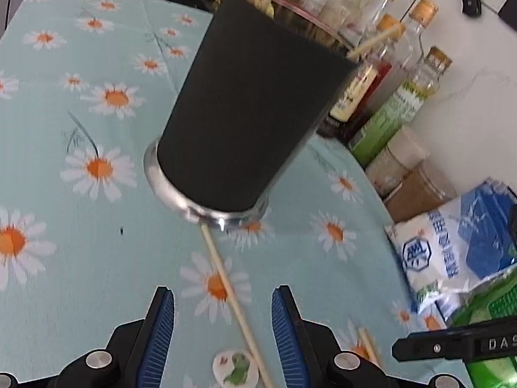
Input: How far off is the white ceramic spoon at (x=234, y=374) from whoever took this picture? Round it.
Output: ~0.20m
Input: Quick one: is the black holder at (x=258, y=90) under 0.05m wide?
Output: No
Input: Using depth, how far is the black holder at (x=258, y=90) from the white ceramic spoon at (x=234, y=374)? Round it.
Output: ~0.18m
